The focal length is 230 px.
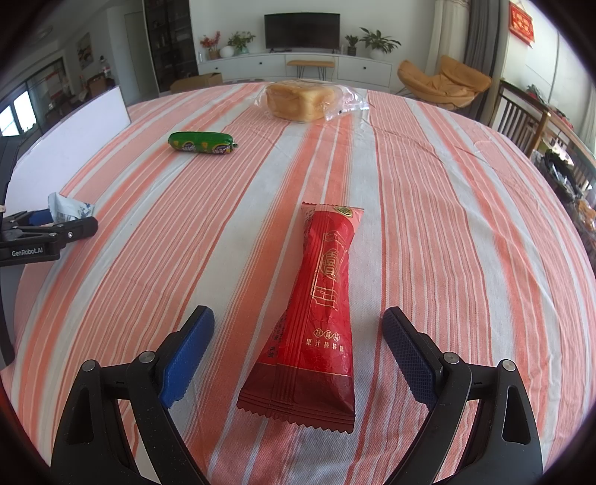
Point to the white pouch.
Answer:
(69, 209)

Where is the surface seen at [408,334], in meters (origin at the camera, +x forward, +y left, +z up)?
(0.083, -0.048, -0.037)

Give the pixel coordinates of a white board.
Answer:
[75, 134]

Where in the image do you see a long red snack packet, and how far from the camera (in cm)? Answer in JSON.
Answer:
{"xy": [317, 328], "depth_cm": 8.5}

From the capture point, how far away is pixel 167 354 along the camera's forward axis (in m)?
0.069

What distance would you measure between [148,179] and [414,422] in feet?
0.983

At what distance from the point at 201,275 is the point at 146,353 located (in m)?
0.070

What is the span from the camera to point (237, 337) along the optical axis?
0.110 m

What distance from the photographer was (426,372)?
0.207ft

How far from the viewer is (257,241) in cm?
14.8

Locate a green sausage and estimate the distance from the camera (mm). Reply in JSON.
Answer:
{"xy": [201, 143], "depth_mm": 212}

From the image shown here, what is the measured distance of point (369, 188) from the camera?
180 millimetres

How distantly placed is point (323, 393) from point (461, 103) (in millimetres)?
1956

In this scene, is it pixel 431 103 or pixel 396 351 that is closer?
pixel 396 351

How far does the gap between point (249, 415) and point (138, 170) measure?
0.906 feet

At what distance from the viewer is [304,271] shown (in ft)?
0.350

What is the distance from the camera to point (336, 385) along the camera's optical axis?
0.070m

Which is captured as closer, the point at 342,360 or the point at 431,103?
the point at 342,360

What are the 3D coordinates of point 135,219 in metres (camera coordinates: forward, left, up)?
(0.167, 0.141, 0.023)

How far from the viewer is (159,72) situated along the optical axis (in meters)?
2.165

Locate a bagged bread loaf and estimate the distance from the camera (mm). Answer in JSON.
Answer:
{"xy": [302, 99], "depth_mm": 235}

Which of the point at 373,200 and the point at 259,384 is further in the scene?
the point at 373,200
